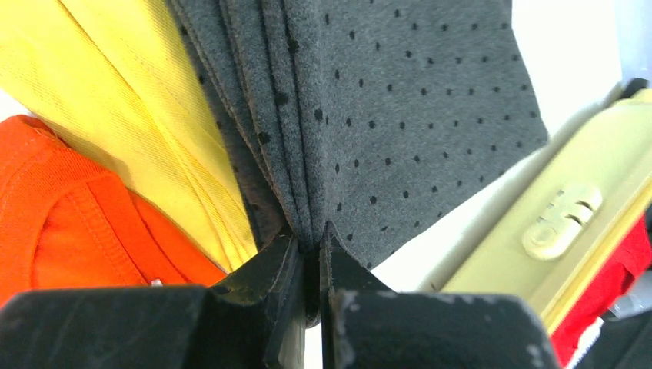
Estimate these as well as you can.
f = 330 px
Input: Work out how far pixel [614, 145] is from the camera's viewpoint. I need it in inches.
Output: around 12.2 in
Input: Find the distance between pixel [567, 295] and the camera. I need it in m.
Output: around 0.237 m
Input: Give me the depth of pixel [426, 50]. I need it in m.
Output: around 0.211 m
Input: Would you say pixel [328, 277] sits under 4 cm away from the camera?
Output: no
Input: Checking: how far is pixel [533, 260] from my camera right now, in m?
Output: around 0.272 m
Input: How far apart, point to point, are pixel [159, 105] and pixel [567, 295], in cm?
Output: around 29.5 cm
